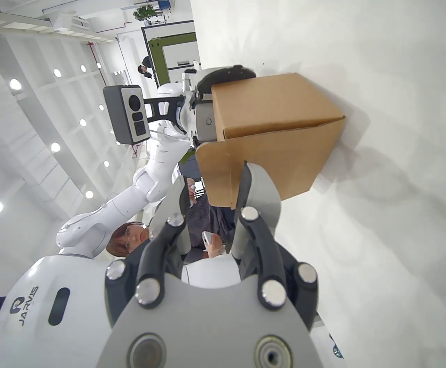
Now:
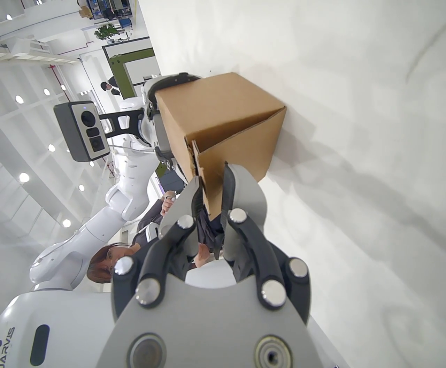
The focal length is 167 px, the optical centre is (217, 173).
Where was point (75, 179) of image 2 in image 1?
[101, 155]
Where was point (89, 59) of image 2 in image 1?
[125, 39]
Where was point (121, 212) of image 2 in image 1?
[146, 192]
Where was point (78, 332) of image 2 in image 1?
[96, 299]
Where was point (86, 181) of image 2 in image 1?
[111, 157]
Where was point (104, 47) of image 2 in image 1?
[143, 28]
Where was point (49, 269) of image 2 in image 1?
[75, 236]
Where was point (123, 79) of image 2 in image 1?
[161, 63]
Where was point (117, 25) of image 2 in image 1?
[156, 7]
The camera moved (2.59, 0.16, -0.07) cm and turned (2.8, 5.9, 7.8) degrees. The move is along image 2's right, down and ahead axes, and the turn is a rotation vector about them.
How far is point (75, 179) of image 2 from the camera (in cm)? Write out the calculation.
In image 1: (101, 155)
Lens distortion: too large to triangulate
Depth by eye ~ 516.5 cm
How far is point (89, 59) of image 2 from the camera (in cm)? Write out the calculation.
In image 1: (125, 39)
Lens distortion: too large to triangulate
Depth by eye ~ 507.9 cm
